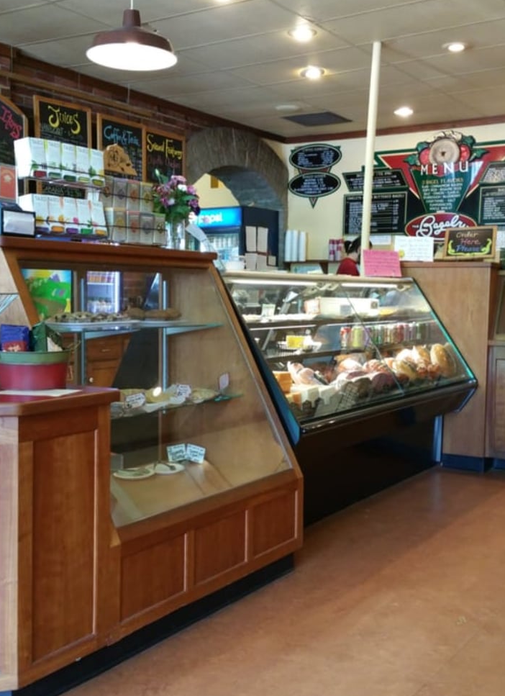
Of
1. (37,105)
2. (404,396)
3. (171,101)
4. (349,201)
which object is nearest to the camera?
(404,396)

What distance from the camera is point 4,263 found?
2725 mm

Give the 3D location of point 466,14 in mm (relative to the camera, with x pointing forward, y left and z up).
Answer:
(5145, -1424, 2220)

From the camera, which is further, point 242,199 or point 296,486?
point 242,199

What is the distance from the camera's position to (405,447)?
5.48m

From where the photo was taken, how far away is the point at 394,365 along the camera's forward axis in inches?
201

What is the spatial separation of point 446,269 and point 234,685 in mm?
3922

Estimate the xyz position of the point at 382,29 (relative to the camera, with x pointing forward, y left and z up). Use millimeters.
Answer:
(5513, -924, 2262)

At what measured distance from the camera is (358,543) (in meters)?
4.17

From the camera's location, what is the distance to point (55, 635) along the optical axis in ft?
8.31

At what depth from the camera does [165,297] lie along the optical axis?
3.74m

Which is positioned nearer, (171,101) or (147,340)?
(147,340)

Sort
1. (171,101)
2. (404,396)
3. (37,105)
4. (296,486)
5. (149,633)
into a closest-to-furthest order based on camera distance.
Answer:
(149,633), (296,486), (404,396), (37,105), (171,101)

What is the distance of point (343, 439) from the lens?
4218mm

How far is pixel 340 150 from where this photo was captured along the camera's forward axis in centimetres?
906

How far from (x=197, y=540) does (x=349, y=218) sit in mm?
6478

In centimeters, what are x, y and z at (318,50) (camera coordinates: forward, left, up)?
(603, -51, 231)

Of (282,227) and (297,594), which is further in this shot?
(282,227)

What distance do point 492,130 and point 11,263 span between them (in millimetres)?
6667

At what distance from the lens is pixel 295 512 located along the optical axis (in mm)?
3674

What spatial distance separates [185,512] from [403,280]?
3.28m

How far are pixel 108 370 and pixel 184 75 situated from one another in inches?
159

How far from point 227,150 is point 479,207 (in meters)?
2.76
